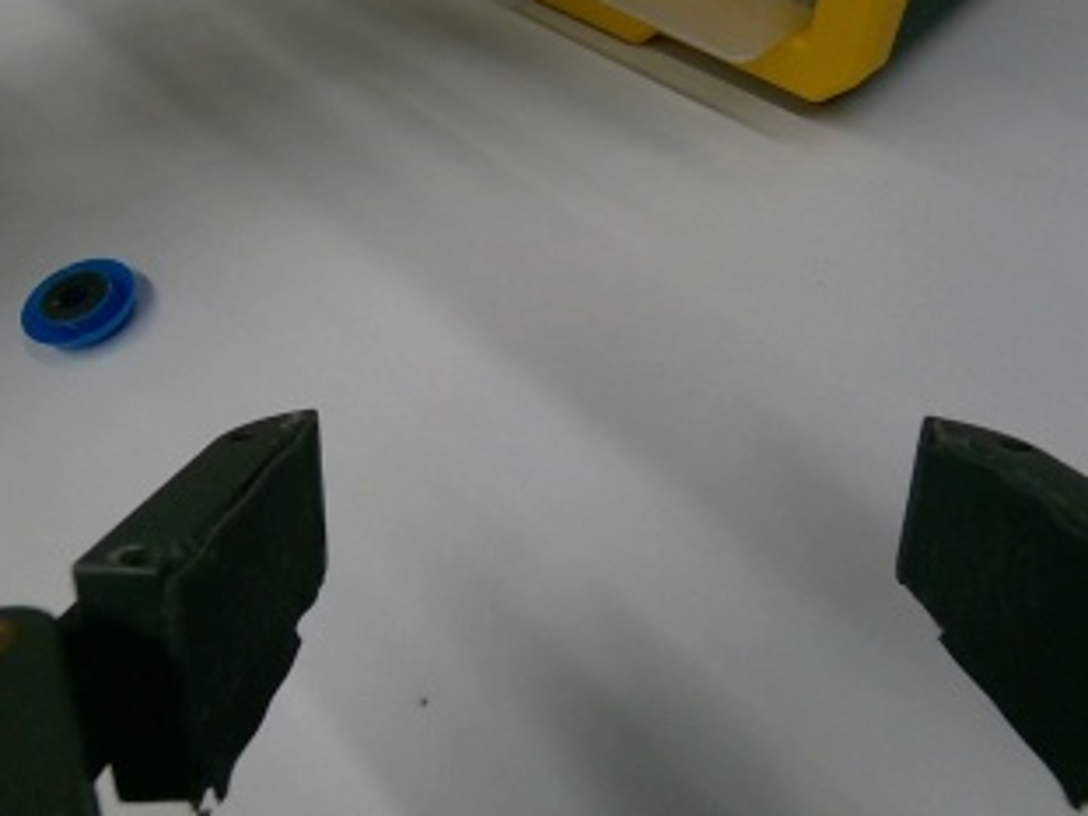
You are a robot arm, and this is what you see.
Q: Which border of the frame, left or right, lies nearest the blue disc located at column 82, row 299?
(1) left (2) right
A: 1
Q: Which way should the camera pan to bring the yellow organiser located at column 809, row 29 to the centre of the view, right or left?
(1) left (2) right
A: 2
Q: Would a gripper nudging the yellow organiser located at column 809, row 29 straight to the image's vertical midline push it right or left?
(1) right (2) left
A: 2
